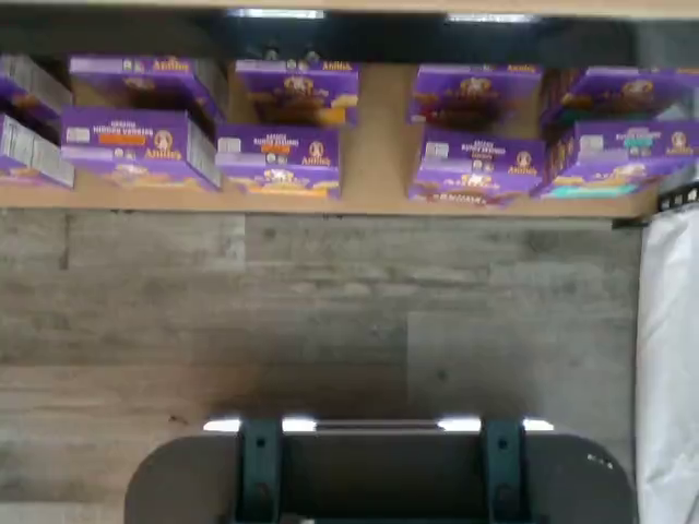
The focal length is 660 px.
(1) i need the depth for point [601, 46]
A rough figure will do. Answer in a sentence.
Solution: Point [601, 46] sits about 318 mm away.
(2) Compute the depth of point [639, 33] in camera coordinates. A rough figure will do. Answer in a sentence.
Solution: The depth is 305 mm.
(3) Pick the nearer of point [99, 80] and point [480, 317]. Answer in a sentence.
Solution: Point [99, 80] is in front.
(4) How far apart are point [639, 33] and point [473, 346] in real space, point to point? A rough figure will do. Tell me briefly.
Solution: About 733 mm.
(5) What's the distance to point [473, 346] from the camera position? A rough figure will do. Tell me briefly.
Solution: About 1003 mm.
(6) Quick one: depth of point [394, 292]? A rough figure will do. Tell me briefly.
Solution: Maybe 1004 mm.
(7) Tell me how far into the scene point [26, 287] sits, measured from the camera. A rough figure will do. Answer in a sentence.
Solution: The depth is 999 mm.
